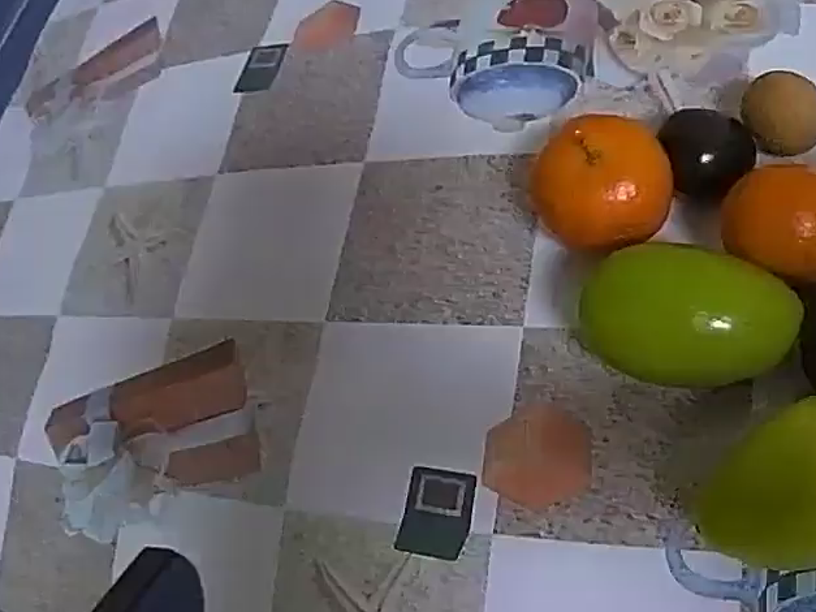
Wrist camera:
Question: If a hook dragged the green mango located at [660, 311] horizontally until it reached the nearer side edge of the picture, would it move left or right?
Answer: Right

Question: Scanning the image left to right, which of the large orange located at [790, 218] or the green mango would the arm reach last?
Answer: The large orange

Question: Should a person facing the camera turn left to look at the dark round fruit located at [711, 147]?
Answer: Yes

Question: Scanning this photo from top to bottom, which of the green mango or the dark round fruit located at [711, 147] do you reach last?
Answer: The green mango

